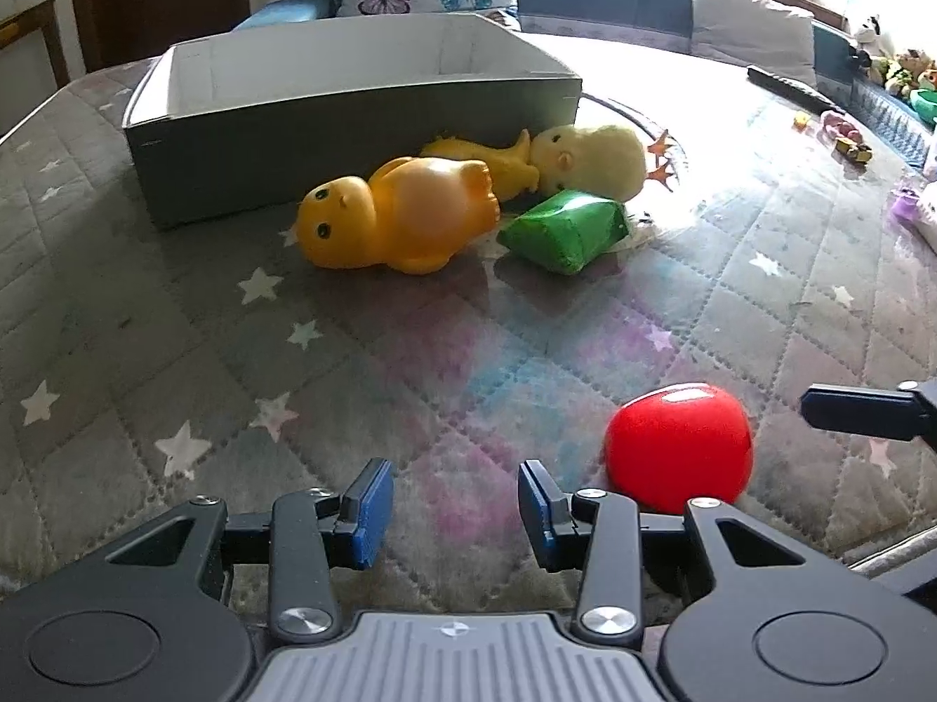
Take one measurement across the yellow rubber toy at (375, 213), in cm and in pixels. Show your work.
True span ≈ 9.1 cm
Endpoints: (298, 212), (498, 217)
Span in the image = sqrt((498 - 298)^2 + (217 - 212)^2) = 200 px
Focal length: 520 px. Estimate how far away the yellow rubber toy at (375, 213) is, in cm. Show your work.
Distance from the camera = focal length * true span / span in the image = 520 * 9.1 / 200 = 23.7 cm
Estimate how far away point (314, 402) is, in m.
0.198
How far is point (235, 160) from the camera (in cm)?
25.5
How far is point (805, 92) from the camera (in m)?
0.560
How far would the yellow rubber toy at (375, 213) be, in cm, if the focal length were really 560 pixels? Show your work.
Distance from the camera = focal length * true span / span in the image = 560 * 9.1 / 200 = 25.5 cm
